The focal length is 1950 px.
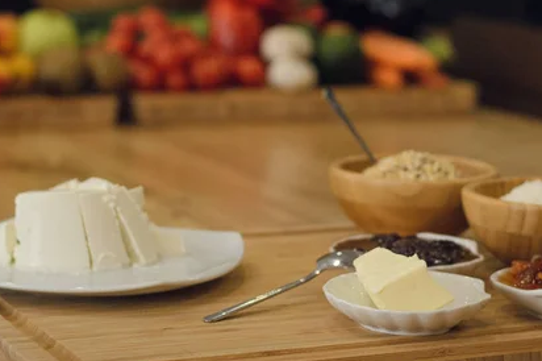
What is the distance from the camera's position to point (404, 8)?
4606 millimetres

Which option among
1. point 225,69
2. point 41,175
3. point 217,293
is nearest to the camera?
point 217,293

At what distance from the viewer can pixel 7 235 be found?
1.81m

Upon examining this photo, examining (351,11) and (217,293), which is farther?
(351,11)

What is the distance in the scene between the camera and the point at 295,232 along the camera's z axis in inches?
87.4

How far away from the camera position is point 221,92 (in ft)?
13.1

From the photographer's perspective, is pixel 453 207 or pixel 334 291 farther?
pixel 453 207

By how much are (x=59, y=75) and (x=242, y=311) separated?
2.18 metres

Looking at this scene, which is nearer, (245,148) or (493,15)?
(245,148)

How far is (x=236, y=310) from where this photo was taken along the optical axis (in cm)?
167

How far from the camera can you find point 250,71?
4.05 m

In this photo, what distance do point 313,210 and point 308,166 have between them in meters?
0.59

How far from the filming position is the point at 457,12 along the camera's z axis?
6.74 m

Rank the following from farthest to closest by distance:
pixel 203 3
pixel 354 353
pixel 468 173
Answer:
pixel 203 3, pixel 468 173, pixel 354 353

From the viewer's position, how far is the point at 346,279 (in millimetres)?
1673

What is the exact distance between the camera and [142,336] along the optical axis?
1584mm

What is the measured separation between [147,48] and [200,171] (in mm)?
990

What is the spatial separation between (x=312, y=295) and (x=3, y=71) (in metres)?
2.11

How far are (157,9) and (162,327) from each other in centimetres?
290

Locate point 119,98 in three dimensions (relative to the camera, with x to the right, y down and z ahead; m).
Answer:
(-0.30, -0.16, 3.88)

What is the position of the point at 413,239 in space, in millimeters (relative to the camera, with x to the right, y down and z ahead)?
(135, 55, 1838)

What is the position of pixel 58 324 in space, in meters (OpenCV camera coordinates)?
(-0.18, 0.12, 1.63)

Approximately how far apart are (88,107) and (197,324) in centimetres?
219
